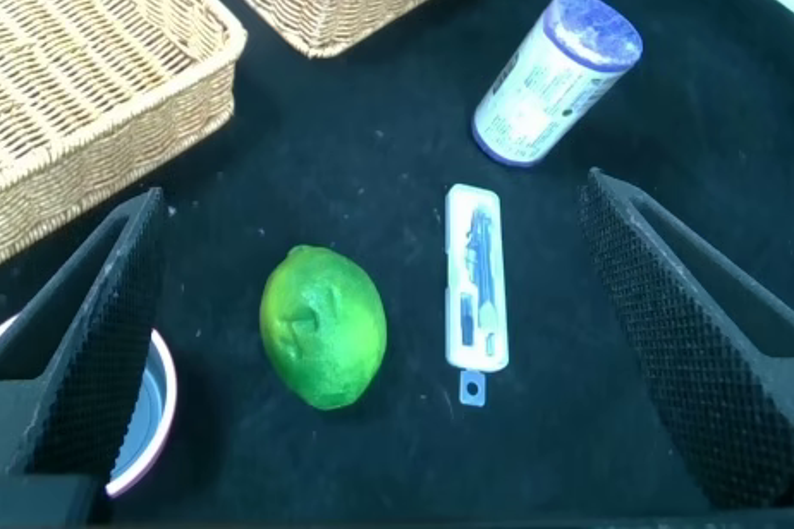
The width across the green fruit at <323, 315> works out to seven centimetres.
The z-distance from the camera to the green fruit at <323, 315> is twenty-seven centimetres.
